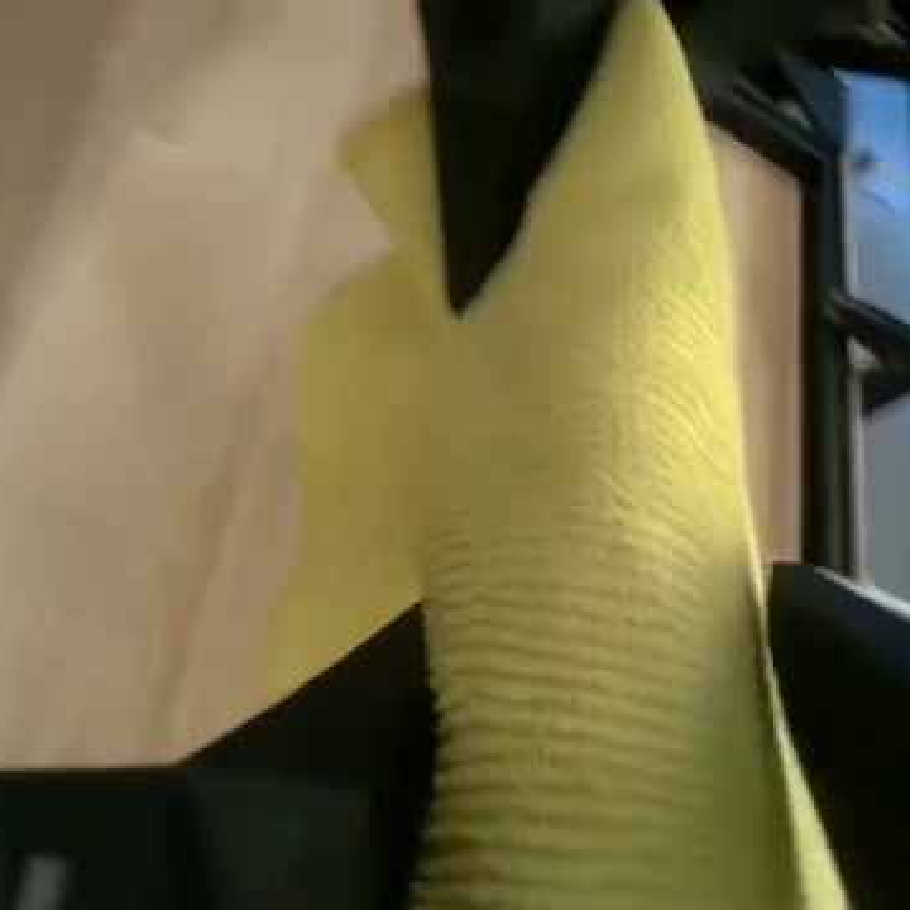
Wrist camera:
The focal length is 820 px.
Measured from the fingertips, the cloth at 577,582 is 28 millimeters away.
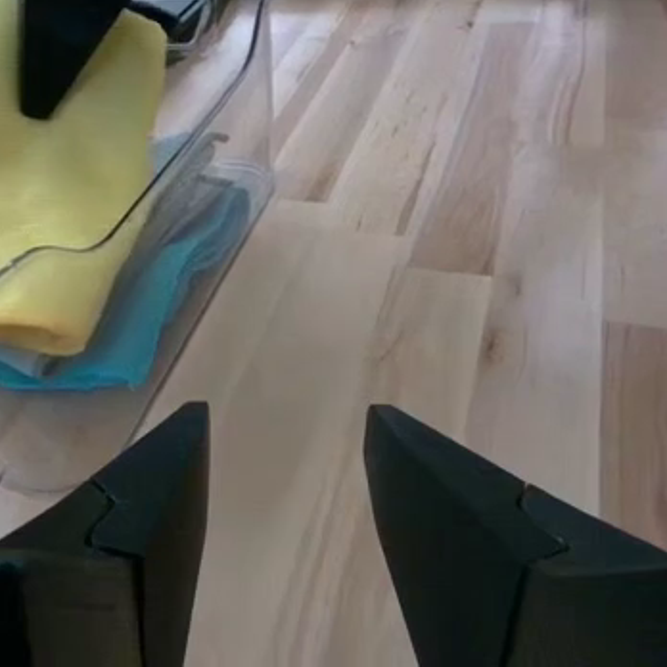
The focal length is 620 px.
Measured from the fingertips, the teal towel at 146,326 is 161 millimeters away.
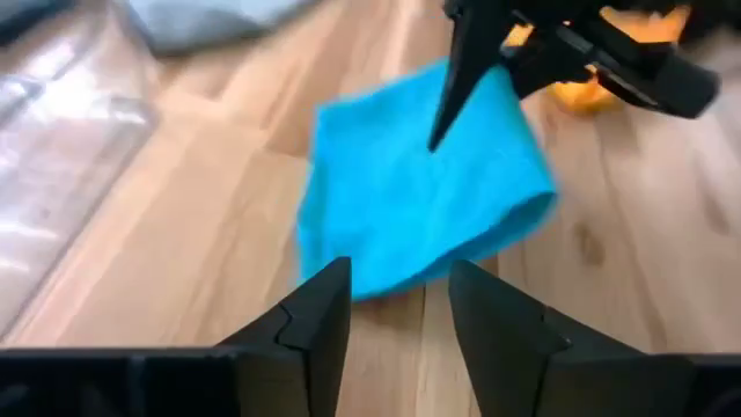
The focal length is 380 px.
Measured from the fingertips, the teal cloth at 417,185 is 139 millimeters away.
